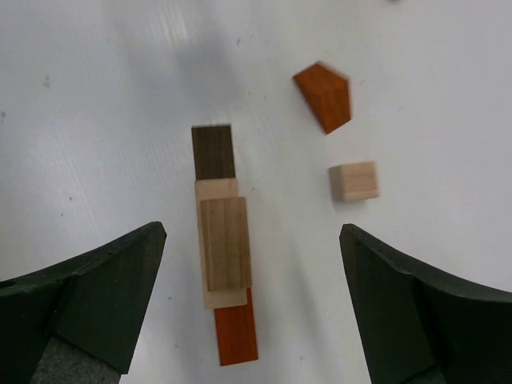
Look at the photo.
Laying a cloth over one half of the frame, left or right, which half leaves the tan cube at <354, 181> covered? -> Right.
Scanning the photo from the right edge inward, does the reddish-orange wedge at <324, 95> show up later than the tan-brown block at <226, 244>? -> No.
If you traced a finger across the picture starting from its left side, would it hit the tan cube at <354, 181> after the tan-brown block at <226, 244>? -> Yes.
